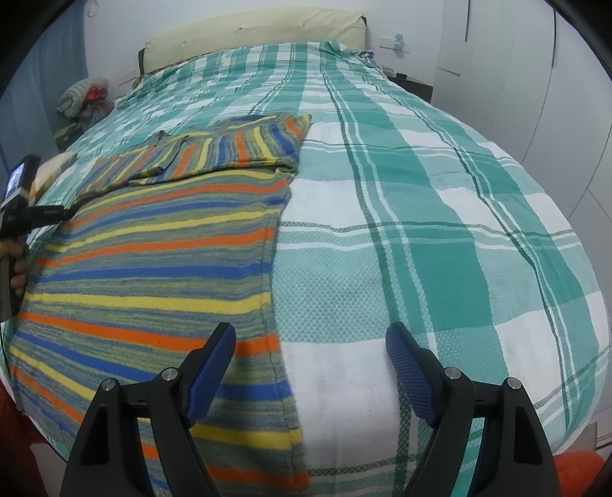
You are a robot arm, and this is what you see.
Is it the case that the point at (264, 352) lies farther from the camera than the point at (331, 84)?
no
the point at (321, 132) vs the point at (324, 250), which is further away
point at (321, 132)
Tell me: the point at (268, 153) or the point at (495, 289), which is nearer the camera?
point at (495, 289)
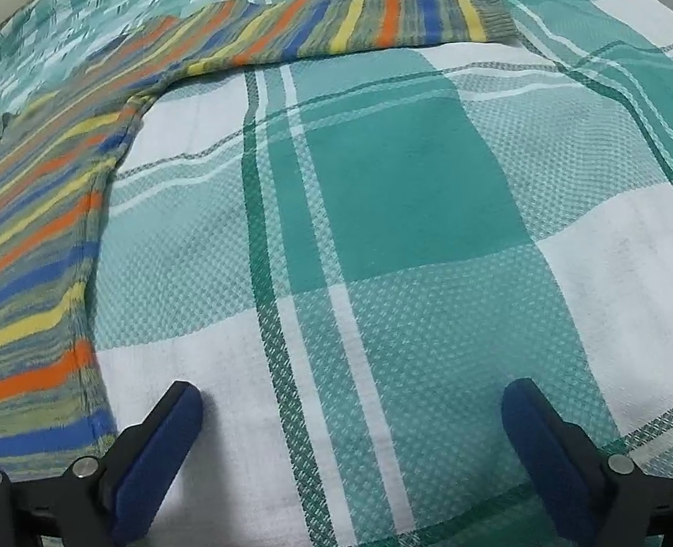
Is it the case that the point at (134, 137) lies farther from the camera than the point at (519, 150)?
yes
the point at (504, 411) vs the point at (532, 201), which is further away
point at (532, 201)
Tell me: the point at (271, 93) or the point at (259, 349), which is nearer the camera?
point at (259, 349)
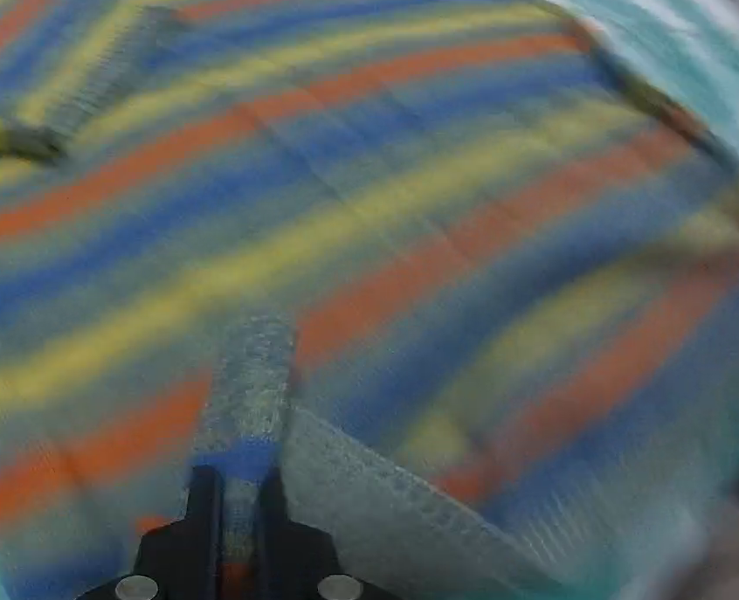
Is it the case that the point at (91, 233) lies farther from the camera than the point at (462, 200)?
no
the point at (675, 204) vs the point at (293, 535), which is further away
point at (675, 204)
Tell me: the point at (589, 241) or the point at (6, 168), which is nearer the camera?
point at (6, 168)
